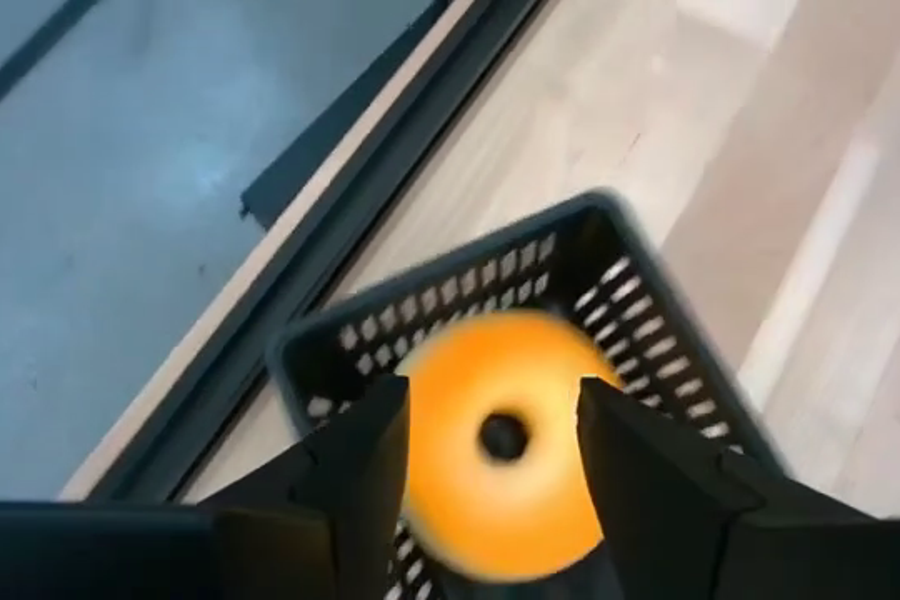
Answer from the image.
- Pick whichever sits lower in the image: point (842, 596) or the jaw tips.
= point (842, 596)
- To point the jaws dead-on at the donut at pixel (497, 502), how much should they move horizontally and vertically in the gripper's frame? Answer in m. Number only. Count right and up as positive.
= [+0.005, -0.043]
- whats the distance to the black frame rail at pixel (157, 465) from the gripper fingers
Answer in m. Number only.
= 0.137
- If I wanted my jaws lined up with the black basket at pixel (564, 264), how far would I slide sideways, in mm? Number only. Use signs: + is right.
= +32
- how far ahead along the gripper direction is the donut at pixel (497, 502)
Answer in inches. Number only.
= 0.8
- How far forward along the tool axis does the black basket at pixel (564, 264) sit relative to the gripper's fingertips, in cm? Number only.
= 8.5
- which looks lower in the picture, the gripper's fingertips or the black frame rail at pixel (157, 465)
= the black frame rail at pixel (157, 465)
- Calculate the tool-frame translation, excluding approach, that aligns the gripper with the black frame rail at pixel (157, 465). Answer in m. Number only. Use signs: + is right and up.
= [-0.109, -0.060]
